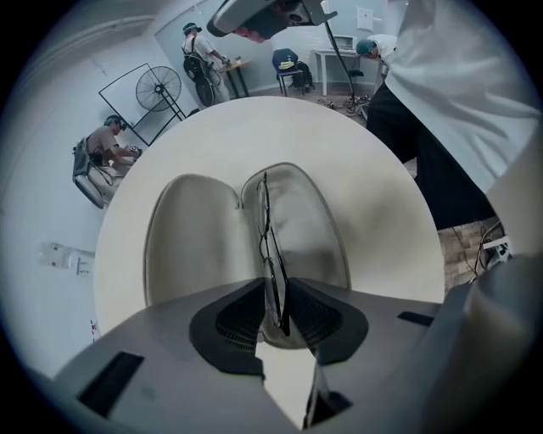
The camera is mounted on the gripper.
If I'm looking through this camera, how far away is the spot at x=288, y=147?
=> Its depth is about 20.7 cm.
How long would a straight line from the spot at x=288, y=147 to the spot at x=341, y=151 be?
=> Estimated: 8.9 cm.
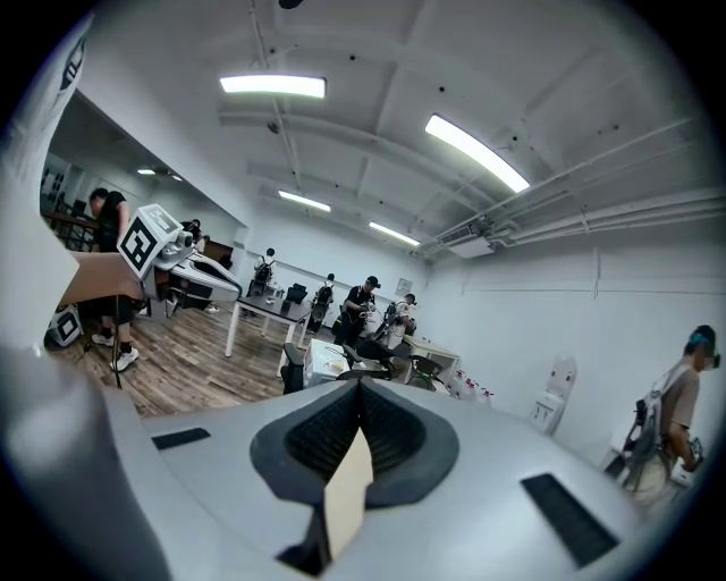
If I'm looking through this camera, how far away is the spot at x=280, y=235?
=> Its depth is about 434.5 cm.
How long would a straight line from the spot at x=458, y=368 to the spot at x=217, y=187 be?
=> Estimated: 590.8 cm.
